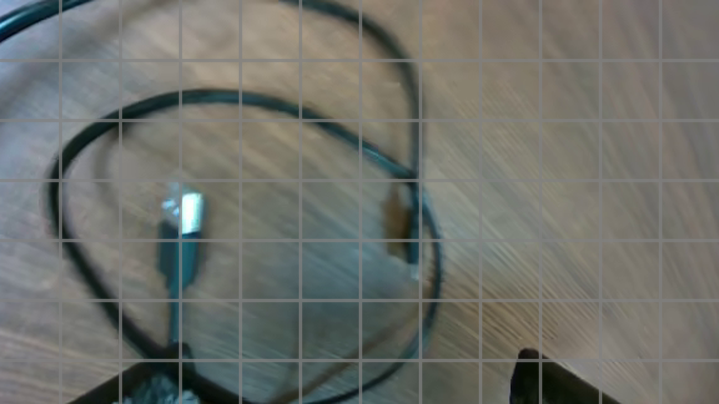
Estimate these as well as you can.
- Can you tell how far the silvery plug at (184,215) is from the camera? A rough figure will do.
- 13 centimeters
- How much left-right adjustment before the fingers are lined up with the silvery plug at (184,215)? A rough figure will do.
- 5 centimeters left
